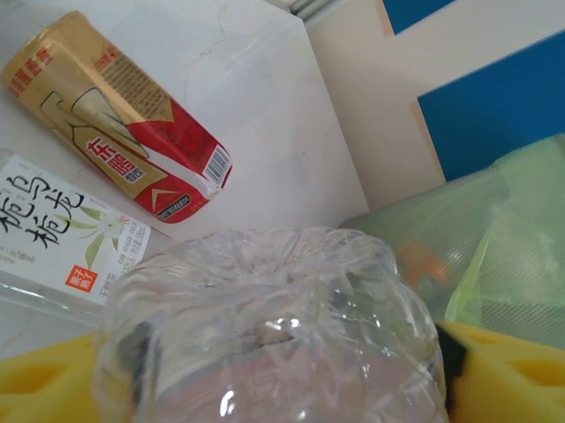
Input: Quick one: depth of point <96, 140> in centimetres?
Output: 21.9 centimeters
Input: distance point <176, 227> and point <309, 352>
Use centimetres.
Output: 23.1 centimeters
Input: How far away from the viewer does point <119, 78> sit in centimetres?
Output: 20.9 centimeters
